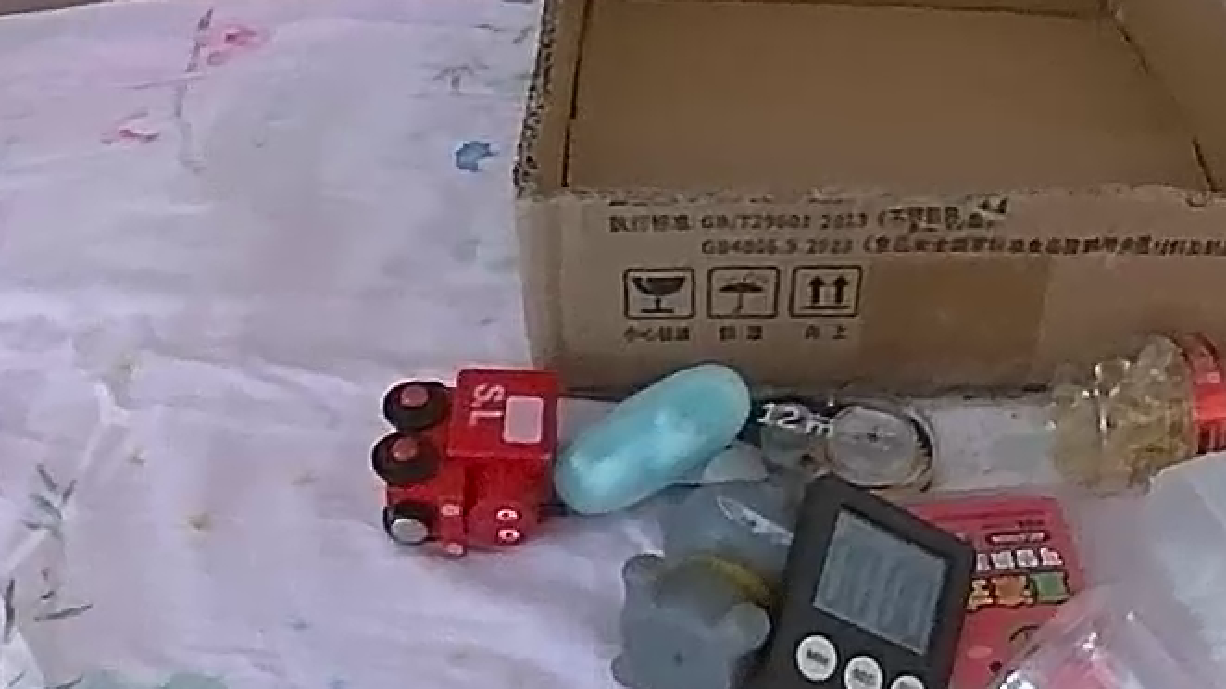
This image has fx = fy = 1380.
Scanning the image left to right, which of the black digital timer or the red toy train would the arm reach last?

The black digital timer.

If the black digital timer tows the red toy train behind it, which way is the pair heading in the image, left or right?

Right.

If this photo were flipped upside down, would the red toy train appear above the black digital timer?

No.

